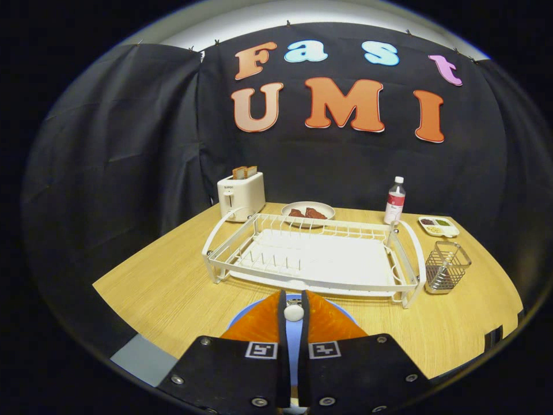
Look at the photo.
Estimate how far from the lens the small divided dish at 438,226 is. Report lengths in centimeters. 48.7 centimeters
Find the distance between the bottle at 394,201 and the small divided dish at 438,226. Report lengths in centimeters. 22.4 centimeters
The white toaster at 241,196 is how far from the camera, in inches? 23.2 inches
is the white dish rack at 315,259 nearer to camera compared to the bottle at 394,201 yes
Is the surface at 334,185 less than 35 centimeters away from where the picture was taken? no
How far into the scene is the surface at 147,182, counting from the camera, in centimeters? 69.3 centimeters
